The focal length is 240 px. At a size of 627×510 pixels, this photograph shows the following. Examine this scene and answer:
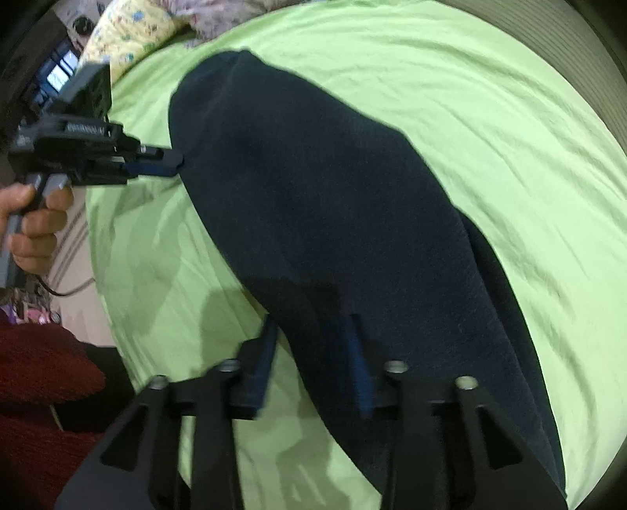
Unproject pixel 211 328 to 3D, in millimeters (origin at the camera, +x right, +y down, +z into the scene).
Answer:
(-81, 53, 176)

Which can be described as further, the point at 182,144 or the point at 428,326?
the point at 182,144

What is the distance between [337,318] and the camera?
5.95 inches

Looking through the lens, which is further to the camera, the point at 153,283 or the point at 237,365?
the point at 153,283

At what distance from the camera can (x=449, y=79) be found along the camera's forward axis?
181mm

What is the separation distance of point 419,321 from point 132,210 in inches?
11.81

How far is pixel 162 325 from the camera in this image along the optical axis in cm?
18.3

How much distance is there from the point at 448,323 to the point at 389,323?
0.139 feet

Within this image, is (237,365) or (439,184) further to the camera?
(439,184)

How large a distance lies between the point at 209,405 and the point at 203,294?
13.5 centimetres

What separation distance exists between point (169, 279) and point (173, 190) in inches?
3.47

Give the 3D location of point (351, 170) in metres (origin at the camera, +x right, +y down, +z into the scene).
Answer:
(0.029, -0.068, 0.169)

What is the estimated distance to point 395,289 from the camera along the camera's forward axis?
151mm

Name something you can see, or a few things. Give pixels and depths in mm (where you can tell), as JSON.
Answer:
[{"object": "sheet", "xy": [509, 137]}, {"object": "pants", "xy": [333, 220], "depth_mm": 163}]

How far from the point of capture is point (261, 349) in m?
0.09

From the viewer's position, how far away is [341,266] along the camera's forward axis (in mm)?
158

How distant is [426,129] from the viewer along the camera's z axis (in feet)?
0.56

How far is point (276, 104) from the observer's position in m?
0.19
